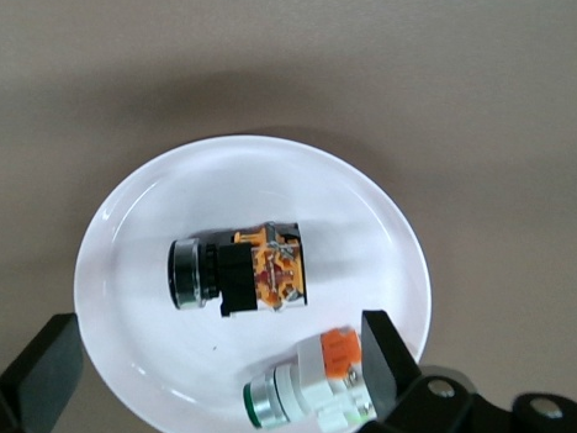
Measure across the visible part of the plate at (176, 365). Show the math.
True size ≈ 18.6 cm
Edge pixels: (74, 288), (429, 288)
Apparent size = 429 − 74 = 355 px
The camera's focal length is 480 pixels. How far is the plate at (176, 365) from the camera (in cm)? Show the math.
Depth = focal length × true size / apparent size = 480 × 18.6 / 355 = 25.1 cm
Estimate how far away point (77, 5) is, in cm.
23.6
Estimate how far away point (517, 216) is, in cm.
24.8
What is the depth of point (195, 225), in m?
0.256
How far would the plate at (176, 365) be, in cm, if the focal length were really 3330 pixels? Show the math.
Depth = focal length × true size / apparent size = 3330 × 18.6 / 355 = 174.5 cm
